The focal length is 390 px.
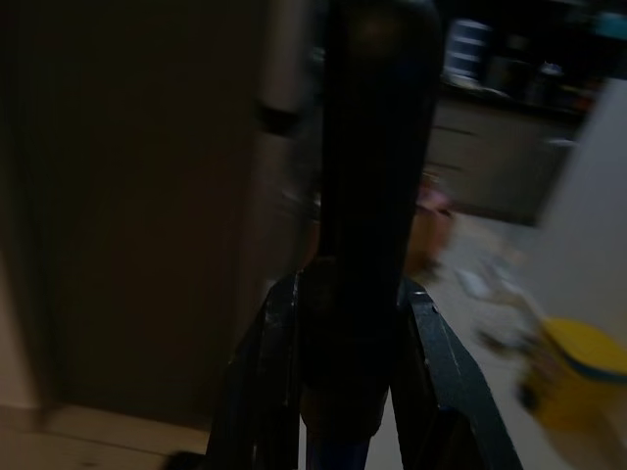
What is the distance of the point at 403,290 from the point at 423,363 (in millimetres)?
14

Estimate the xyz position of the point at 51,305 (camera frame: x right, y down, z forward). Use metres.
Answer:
(-0.562, 0.147, 0.810)

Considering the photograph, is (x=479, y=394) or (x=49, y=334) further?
(x=49, y=334)

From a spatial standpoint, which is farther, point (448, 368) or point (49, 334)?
point (49, 334)

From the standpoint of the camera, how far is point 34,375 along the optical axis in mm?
789

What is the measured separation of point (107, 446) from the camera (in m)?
0.828

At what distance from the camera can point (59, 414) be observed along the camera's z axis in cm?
85.8

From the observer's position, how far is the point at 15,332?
781 millimetres

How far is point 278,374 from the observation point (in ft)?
0.219

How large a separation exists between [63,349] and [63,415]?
15.5 centimetres

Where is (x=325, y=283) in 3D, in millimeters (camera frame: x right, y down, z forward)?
(2, 9, 77)

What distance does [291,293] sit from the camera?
0.085 meters

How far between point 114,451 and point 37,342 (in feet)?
0.929

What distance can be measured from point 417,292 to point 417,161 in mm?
34

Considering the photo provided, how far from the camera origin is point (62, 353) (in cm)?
85.0

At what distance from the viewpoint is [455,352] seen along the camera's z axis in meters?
0.071

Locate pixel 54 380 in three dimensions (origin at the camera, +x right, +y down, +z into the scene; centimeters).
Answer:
(-55.5, 30.6, 80.9)

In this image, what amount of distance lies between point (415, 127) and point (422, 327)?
0.038 metres

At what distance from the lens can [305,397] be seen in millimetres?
87
